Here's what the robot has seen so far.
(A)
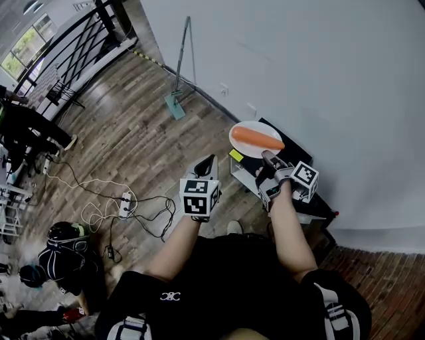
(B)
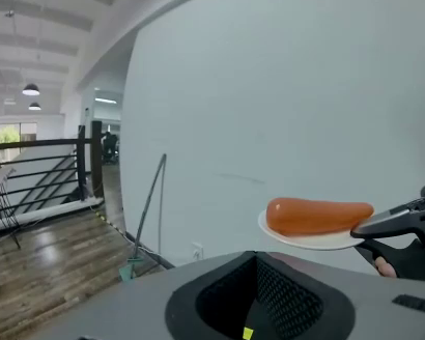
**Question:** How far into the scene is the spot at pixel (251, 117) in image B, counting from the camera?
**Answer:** 0.654 meters

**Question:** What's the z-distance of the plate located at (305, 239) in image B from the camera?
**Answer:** 0.147 meters

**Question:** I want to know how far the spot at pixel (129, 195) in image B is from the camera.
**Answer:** 1.409 meters

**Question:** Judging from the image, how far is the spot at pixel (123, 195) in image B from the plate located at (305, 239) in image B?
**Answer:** 1.655 meters

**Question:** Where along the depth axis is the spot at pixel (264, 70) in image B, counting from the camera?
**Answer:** 0.593 meters

